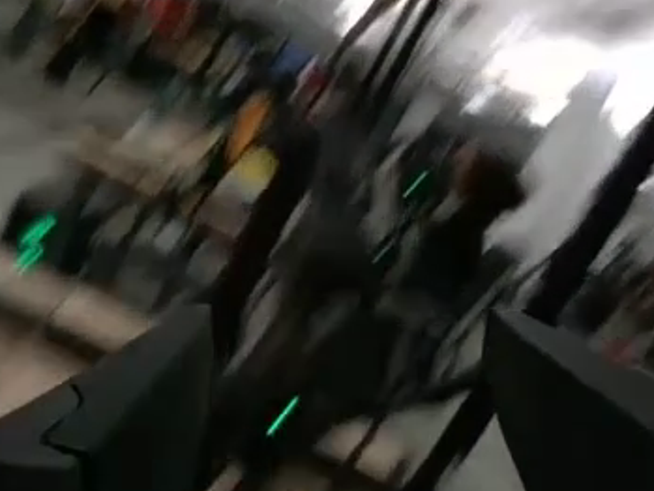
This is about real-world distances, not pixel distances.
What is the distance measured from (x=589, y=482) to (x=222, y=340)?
0.713m

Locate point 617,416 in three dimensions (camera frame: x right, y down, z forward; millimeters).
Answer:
(33, 19, 70)

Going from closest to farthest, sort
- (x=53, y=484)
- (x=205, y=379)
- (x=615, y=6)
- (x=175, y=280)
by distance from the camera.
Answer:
(x=53, y=484)
(x=205, y=379)
(x=175, y=280)
(x=615, y=6)

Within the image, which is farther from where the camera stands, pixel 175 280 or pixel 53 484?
pixel 175 280

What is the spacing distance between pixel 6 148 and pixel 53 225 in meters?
2.219

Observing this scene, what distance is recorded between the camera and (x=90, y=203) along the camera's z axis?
1985 mm

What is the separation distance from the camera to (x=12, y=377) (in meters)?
0.697

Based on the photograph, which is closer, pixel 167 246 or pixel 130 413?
pixel 130 413

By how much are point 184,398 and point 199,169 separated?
1913 mm

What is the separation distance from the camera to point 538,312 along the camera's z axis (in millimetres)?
742

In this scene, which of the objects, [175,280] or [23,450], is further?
[175,280]

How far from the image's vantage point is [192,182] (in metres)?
1.859

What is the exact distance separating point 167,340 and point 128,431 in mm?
23

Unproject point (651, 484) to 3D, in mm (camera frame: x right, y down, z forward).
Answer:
(34, 25, 65)

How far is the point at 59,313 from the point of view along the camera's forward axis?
841mm

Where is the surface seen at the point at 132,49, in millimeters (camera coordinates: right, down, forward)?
(-1651, -1659, 5030)

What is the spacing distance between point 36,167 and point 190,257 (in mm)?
1586

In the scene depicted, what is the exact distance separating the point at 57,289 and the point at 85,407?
89.3 centimetres

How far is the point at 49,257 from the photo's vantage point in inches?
79.35

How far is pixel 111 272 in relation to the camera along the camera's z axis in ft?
8.936

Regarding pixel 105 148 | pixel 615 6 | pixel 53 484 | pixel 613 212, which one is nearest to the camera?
pixel 53 484

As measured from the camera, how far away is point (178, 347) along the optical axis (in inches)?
3.34

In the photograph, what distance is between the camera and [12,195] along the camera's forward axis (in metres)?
3.269
